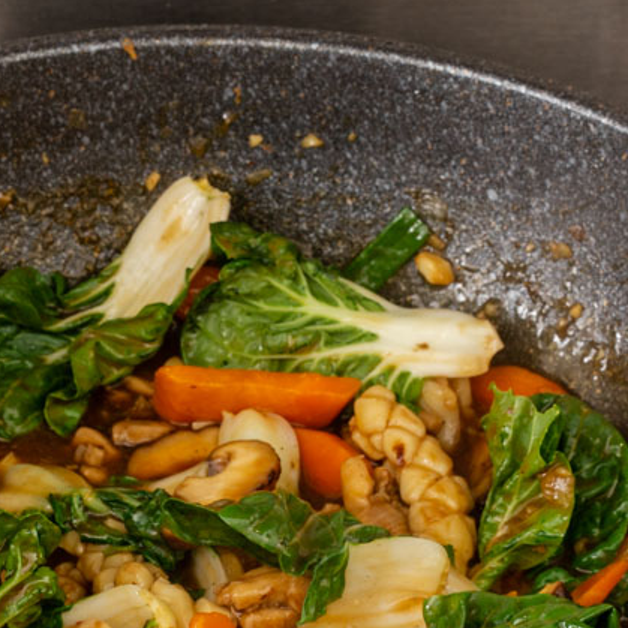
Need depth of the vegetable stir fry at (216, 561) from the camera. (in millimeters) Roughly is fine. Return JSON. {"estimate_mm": 526}
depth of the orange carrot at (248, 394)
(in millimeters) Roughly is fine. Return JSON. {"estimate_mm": 557}
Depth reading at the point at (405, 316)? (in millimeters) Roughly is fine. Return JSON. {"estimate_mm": 565}
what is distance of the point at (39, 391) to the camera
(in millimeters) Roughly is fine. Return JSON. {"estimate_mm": 563}
